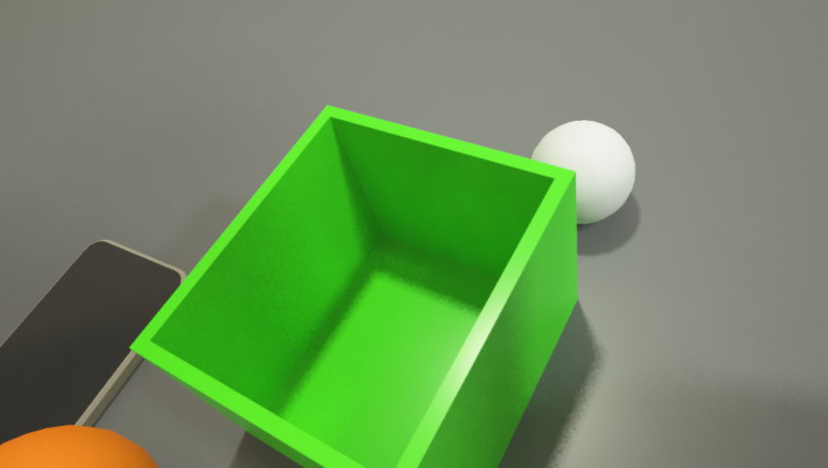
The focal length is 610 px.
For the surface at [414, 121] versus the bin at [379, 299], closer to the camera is the bin at [379, 299].
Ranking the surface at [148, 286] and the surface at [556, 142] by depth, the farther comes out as the surface at [148, 286].
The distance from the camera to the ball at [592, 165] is 23.4 cm.
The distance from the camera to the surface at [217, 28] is 42.4 cm.
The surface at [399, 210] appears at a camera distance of 25.5 cm.
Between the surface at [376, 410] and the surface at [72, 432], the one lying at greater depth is the surface at [376, 410].
